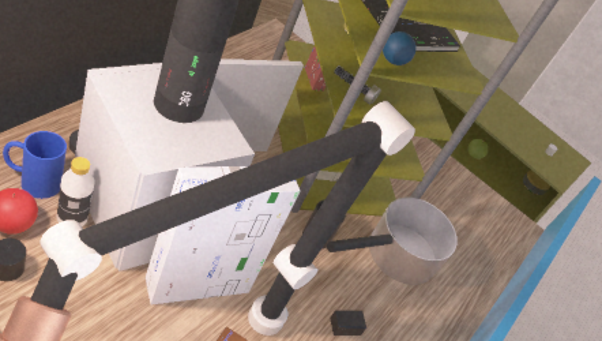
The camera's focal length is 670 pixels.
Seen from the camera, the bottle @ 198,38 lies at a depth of three feet.
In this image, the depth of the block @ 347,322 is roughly four feet.
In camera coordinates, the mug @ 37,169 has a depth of four feet.
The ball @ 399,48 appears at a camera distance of four feet.
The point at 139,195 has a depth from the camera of four feet.
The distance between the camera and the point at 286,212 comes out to four feet.
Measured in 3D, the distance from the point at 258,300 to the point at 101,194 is one foot.
